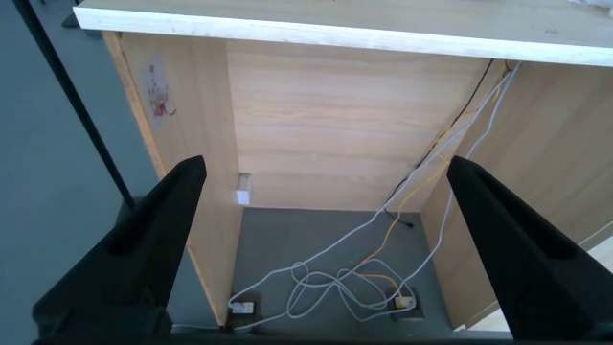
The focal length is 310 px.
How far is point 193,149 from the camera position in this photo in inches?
22.24

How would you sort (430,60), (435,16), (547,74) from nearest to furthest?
(435,16) < (547,74) < (430,60)

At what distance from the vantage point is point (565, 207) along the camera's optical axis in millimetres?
688

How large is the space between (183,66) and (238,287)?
2.633 ft

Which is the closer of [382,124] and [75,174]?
[382,124]

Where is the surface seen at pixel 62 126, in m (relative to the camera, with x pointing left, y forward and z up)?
(1.015, 1.335, 0.219)

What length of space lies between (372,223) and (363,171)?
0.822 ft

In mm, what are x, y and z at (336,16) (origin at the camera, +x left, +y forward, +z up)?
(-25, 290, 145)

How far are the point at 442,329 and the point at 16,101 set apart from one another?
1912 millimetres

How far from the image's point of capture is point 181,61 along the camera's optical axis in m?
0.48

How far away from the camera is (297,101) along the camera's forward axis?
0.92 metres

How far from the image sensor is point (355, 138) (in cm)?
102.9

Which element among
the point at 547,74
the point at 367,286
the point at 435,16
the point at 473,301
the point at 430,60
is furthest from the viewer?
the point at 367,286

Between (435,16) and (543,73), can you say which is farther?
(543,73)

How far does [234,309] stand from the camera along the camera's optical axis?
1.04 m

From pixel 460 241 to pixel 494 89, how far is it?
475 millimetres

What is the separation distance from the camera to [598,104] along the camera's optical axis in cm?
63.1

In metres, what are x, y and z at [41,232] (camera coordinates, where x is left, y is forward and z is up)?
(0.964, 1.171, -0.191)

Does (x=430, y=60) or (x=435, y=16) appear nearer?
(x=435, y=16)

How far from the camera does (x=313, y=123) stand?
38.58 inches

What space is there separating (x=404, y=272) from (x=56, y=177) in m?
1.39

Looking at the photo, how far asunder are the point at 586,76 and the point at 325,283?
2.911 ft

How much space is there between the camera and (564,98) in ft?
2.29
